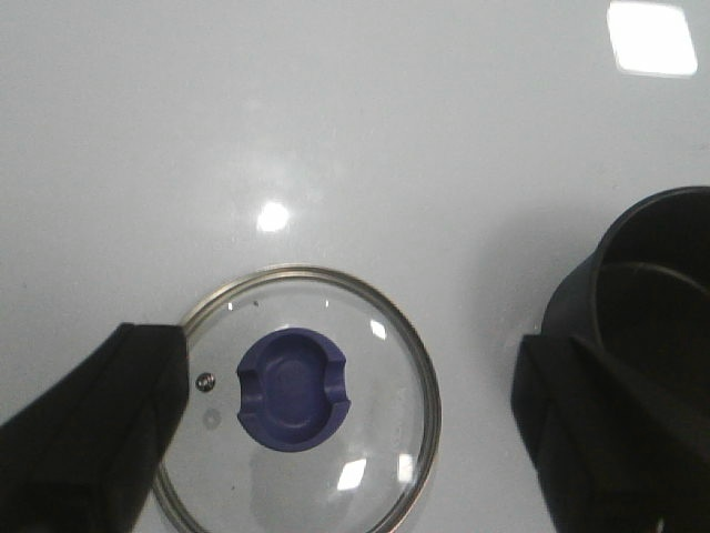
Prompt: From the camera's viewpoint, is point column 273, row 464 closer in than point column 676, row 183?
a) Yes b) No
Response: a) Yes

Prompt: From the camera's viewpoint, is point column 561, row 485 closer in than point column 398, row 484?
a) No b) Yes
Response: b) Yes

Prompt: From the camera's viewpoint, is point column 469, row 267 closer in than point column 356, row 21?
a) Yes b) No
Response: a) Yes

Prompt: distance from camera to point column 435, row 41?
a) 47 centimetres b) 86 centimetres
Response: a) 47 centimetres

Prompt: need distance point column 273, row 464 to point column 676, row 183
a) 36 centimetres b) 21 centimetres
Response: a) 36 centimetres

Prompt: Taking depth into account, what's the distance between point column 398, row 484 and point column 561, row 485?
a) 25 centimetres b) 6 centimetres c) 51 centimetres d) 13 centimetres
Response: a) 25 centimetres

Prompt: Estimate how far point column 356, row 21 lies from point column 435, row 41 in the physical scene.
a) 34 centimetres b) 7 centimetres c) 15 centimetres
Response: b) 7 centimetres

